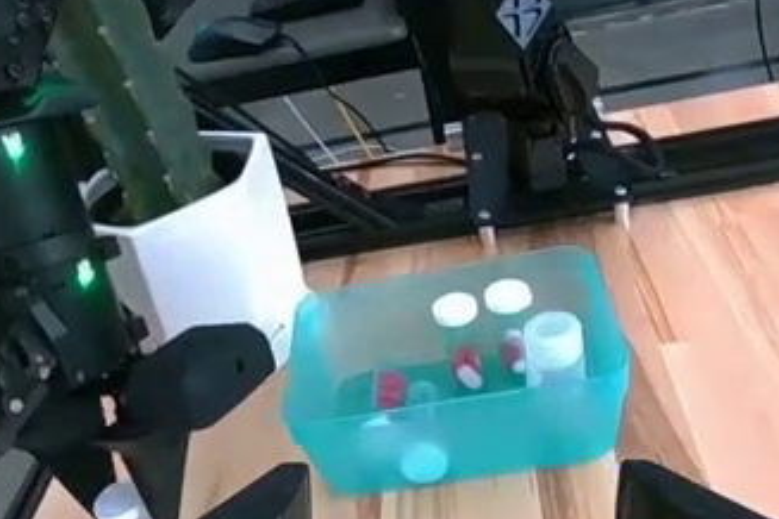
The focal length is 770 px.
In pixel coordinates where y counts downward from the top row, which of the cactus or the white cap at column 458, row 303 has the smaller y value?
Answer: The cactus.
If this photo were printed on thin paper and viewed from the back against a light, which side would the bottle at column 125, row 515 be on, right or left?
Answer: Right.
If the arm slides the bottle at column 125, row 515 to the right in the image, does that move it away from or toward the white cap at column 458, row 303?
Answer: Toward.
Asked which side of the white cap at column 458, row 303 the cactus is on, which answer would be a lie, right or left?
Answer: Right.
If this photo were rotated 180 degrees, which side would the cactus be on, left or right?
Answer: Right.
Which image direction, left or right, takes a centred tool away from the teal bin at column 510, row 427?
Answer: Left.
